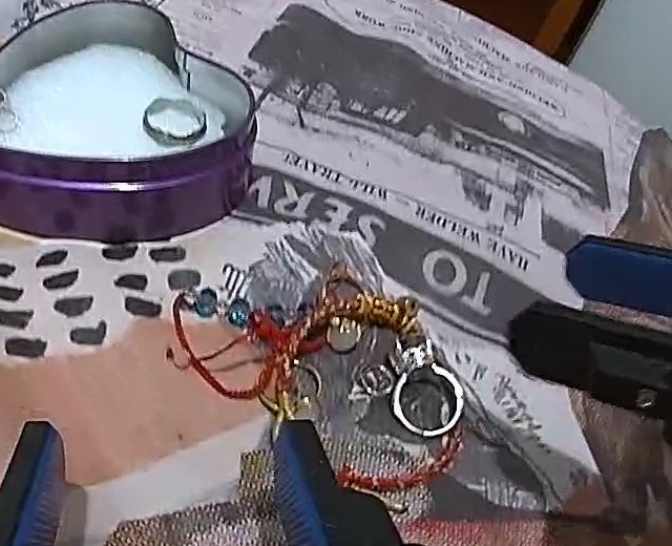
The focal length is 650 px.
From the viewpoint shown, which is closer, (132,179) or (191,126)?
(132,179)

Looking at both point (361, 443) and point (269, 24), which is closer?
point (361, 443)

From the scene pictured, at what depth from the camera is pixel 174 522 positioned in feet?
0.475

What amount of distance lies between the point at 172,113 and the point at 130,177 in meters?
0.041

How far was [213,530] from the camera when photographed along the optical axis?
14.6 centimetres

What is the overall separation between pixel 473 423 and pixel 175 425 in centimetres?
8.7

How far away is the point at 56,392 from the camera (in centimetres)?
15.9

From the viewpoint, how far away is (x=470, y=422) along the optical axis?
187 mm

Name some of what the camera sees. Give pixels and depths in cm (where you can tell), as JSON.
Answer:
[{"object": "silver ring", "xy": [425, 401]}, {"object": "purple heart-shaped tin", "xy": [107, 200], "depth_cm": 18.6}]

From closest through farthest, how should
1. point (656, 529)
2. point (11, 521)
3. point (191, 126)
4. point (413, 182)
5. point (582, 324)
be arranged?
point (11, 521) < point (582, 324) < point (656, 529) < point (191, 126) < point (413, 182)

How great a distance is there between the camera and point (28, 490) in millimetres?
89

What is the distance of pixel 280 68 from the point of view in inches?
10.69

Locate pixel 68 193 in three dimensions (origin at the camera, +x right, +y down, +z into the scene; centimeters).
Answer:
(-7.9, -2.4, 18.1)

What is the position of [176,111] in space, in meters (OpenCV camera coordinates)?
(-0.054, -0.056, 0.214)

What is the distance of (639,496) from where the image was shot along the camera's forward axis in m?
0.177

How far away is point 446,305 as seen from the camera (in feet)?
0.690

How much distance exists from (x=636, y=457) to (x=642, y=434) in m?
0.010

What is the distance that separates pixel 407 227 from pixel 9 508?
16.6 cm
